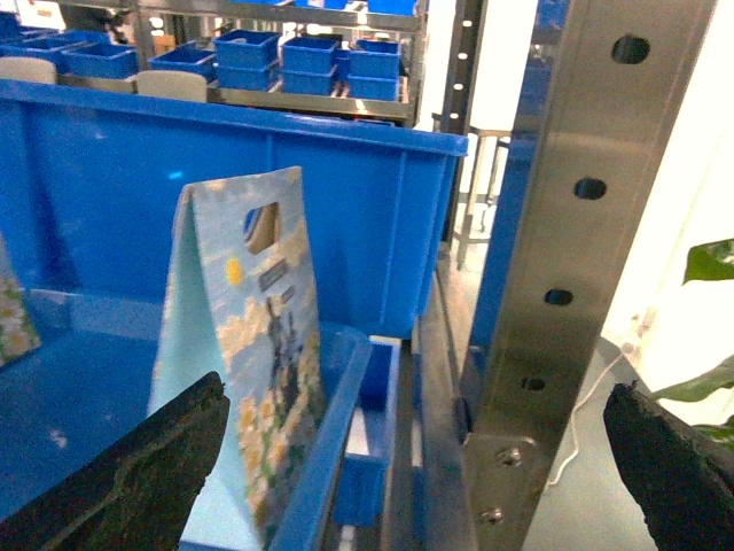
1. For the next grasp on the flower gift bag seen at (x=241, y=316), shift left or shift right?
For the flower gift bag seen at (x=241, y=316), it's left.
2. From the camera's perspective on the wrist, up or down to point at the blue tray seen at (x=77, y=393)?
Down, in the camera frame.
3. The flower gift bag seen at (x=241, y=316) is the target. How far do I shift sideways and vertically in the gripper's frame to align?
To center the flower gift bag seen at (x=241, y=316) on the tool axis, the gripper moves 6.4 centimeters left and 3.2 centimeters down.
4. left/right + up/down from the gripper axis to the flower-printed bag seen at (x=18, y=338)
In the end effector's frame, pointing the fingers straight at the flower-printed bag seen at (x=18, y=338) calls for a shift of 27.1 centimeters left and 12.7 centimeters down.
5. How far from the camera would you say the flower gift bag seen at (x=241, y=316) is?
Estimated at 18.3 centimeters.
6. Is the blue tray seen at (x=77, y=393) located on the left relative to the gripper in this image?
yes
